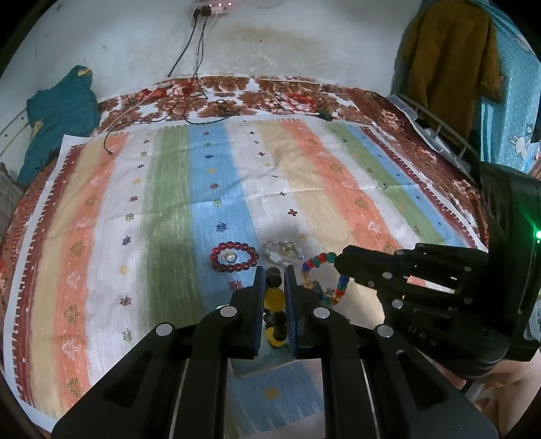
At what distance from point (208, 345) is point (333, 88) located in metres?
1.227

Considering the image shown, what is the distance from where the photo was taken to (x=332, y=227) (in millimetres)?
415

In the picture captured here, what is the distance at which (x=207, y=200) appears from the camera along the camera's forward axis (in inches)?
16.11

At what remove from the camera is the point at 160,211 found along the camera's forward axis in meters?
0.370

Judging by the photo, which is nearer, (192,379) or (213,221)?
(192,379)

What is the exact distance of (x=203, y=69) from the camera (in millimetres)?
732

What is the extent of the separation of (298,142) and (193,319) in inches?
22.03

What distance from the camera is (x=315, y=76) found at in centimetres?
91.0

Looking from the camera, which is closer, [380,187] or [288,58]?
[380,187]

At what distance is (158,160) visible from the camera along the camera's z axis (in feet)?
1.519

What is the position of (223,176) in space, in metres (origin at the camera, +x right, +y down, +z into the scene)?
(-0.116, -0.107, 0.461)

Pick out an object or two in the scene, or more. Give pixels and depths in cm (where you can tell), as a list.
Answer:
- mustard coat (446,60)
- yellow-and-dark bead bracelet (274,297)
- striped cloth (169,209): 37.7 cm
- floral bedspread (270,91): 80.2 cm
- clear pale bracelet (283,251)
- teal garment (57,114)

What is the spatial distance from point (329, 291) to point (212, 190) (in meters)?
0.309

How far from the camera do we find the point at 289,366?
9.22 inches

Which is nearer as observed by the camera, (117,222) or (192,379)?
(192,379)

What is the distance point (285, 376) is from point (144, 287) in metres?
0.248

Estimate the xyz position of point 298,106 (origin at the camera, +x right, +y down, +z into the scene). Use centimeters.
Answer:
(10.4, -50.7, 80.0)

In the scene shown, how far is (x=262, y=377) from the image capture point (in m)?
0.219
